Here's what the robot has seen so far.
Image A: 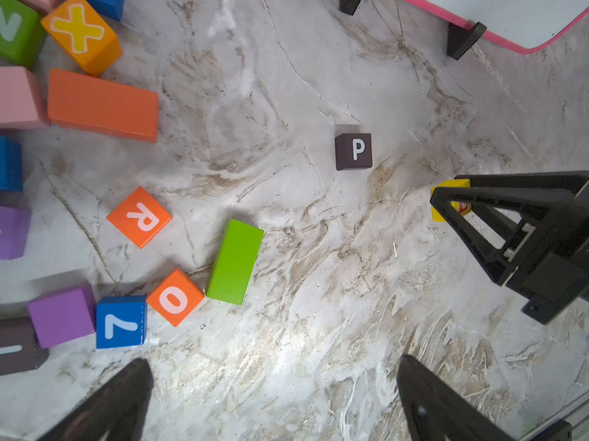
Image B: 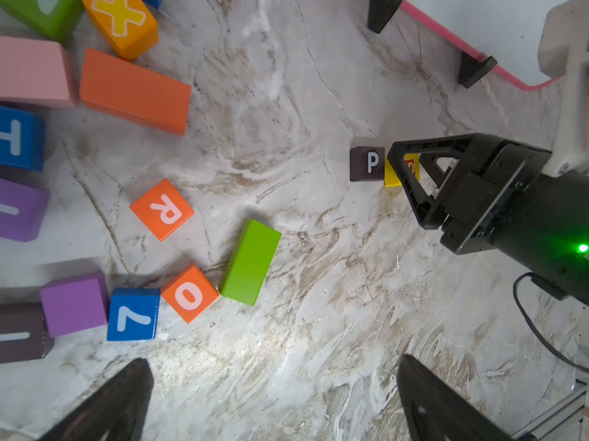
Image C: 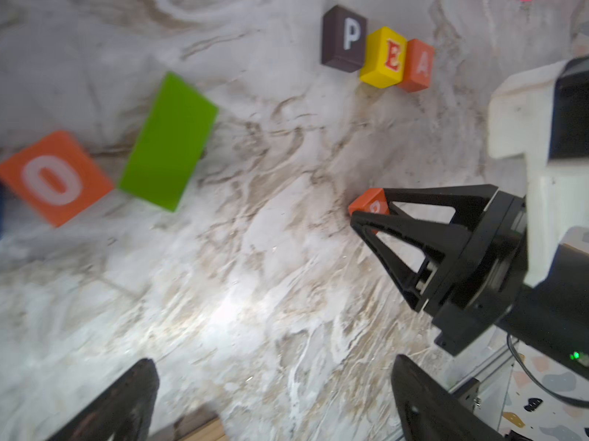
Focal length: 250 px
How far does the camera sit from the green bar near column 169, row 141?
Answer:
The camera is 12.2 cm from the green bar near column 169, row 141.
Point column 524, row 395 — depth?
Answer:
I'd say 58.1 cm.
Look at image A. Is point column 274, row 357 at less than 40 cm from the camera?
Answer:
Yep
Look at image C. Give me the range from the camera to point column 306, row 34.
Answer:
Approximately 17.5 cm.
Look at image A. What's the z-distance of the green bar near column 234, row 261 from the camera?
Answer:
Its depth is about 18.9 cm.
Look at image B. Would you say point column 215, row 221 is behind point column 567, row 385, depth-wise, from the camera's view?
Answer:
Nope
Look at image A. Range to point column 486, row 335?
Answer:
It's 34.4 cm away.
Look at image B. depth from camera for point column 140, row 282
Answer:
It's roughly 16.8 cm from the lens.
